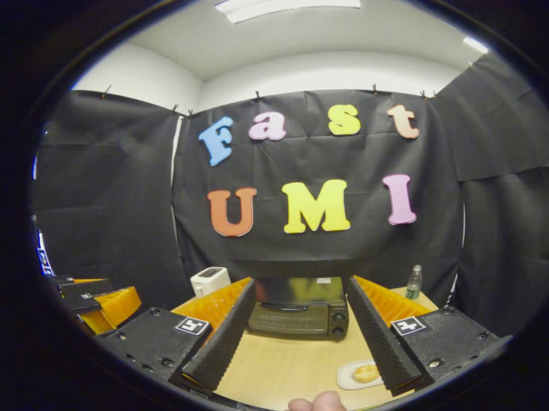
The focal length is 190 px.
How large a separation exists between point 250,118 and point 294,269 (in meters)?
1.092

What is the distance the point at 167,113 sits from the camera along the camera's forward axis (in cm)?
95.6

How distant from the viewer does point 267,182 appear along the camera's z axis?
1040 millimetres

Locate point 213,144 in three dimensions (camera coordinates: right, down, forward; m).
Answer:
(-0.407, -0.441, 1.085)

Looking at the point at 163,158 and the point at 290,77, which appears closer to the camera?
the point at 163,158

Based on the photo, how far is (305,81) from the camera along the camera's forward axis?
44.76 inches

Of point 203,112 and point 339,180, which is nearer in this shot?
point 339,180

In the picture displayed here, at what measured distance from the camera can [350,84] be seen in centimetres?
99.4

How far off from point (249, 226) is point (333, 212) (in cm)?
47.2

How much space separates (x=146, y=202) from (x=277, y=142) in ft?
2.920

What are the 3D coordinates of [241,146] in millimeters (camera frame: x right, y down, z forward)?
(-216, -414, 1081)

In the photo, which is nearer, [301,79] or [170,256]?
[170,256]

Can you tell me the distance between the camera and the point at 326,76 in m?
1.079

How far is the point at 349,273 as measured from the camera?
863 millimetres

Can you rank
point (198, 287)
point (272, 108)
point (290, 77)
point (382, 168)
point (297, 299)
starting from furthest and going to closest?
point (290, 77)
point (272, 108)
point (382, 168)
point (198, 287)
point (297, 299)

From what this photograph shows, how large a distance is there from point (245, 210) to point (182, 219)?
1.359ft

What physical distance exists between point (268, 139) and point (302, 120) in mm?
249

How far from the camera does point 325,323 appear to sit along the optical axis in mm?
430

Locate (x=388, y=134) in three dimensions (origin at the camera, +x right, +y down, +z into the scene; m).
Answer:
(0.662, -0.498, 0.874)

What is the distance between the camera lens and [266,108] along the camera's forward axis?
1066 millimetres

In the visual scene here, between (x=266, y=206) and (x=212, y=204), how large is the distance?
0.331m

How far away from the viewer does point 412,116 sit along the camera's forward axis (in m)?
0.813

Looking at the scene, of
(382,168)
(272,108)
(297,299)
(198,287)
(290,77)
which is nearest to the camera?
(297,299)
